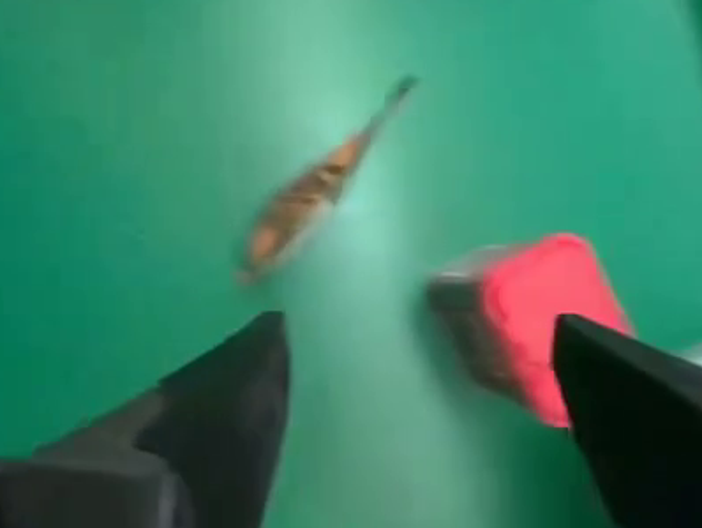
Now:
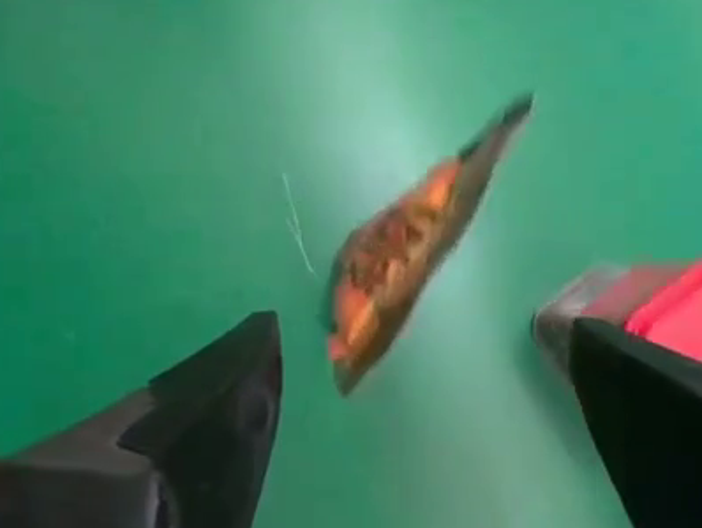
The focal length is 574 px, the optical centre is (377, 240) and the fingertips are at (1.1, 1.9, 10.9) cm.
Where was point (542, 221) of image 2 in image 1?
[440, 200]
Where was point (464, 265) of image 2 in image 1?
[373, 231]
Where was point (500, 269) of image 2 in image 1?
[399, 238]
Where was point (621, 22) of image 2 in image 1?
[531, 31]
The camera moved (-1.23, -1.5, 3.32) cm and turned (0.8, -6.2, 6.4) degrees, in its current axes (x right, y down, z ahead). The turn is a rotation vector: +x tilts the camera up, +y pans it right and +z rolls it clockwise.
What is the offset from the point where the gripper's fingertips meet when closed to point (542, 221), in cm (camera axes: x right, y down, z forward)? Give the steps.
Same point in image 1: (440, 200)
Lens distortion: small
With the camera's turn undone = (440, 200) rotated by (-0.8, 6.2, -6.4) degrees = (499, 197)
Disparity in x = 499 - 542 = -43 px
Pixels from centre = 499 - 377 = 122 px
Depth = (focal length * move right - pixels from centre * move ahead) / disparity = (574 * (-1.23) - 122 * 3.32) / (-43) = (-706.02 - 405.04) / (-43) = -1111.06 / (-43) = 25.8 cm
Right of the camera = (x - centre x) * depth / focal length = (542 - 377) * 25.8 / 574 = 7.4 cm
Down from the camera = (y - centre y) * depth / focal length = (221 - 240) * 25.8 / 574 = -0.9 cm
From the fingertips = (right, down, depth) - fingertips = (7.4, -0.9, 25.8) - (1.1, 1.9, 10.9) = (6.3, -2.8, 14.9) cm
Between the fingers? no
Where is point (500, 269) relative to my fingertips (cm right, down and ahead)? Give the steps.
Same point in image 1: (399, 238)
Lens distortion: small
With the camera's turn undone = (399, 238) rotated by (-0.8, 6.2, -6.4) degrees = (462, 240)
Disparity in x = 462 - 500 = -38 px
Pixels from centre = 462 - 377 = 85 px
Depth = (focal length * move right - pixels from centre * move ahead) / disparity = (574 * (-1.23) - 85 * 3.32) / (-38) = (-706.02 - 282.2) / (-38) = -988.22 / (-38) = 26.0 cm
Right of the camera = (x - centre x) * depth / focal length = (500 - 377) * 26.0 / 574 = 5.6 cm
Down from the camera = (y - centre y) * depth / focal length = (269 - 240) * 26.0 / 574 = 1.3 cm
From the fingertips = (right, down, depth) - fingertips = (5.6, 1.3, 26.0) - (1.1, 1.9, 10.9) = (4.5, -0.6, 15.1) cm
Between the fingers? no
